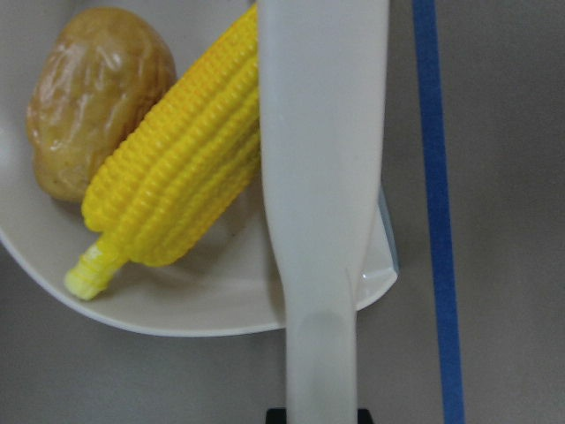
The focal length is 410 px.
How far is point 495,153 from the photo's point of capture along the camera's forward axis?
0.614ft

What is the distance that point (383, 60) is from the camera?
12.8 centimetres

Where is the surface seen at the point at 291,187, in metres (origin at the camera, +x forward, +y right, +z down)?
(0.124, 0.002, -0.007)

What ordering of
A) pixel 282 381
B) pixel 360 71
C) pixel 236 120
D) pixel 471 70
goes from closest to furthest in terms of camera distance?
pixel 360 71 < pixel 236 120 < pixel 471 70 < pixel 282 381

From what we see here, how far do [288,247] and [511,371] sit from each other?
146 mm

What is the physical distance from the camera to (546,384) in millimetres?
194

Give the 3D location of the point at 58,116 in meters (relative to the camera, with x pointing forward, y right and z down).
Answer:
(0.183, -0.101, -0.042)

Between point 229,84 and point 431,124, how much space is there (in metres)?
0.097

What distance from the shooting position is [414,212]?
20.0cm

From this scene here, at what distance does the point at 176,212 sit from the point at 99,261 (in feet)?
0.133

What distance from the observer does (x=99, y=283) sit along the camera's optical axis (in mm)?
182

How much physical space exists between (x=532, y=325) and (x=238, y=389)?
159mm

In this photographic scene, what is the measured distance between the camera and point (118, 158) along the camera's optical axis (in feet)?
0.577

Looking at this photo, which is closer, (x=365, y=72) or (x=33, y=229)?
(x=365, y=72)

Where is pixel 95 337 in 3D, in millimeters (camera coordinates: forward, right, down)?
(261, -120, 81)

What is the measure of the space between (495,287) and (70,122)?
0.211 meters

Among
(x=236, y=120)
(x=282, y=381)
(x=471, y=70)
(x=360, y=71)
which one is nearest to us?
(x=360, y=71)

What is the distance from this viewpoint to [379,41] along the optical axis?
0.415ft

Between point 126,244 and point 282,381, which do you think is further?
point 282,381

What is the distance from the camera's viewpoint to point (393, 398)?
0.703 feet

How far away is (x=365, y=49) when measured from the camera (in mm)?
124

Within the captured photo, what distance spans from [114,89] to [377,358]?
0.602 feet

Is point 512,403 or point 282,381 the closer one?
point 512,403
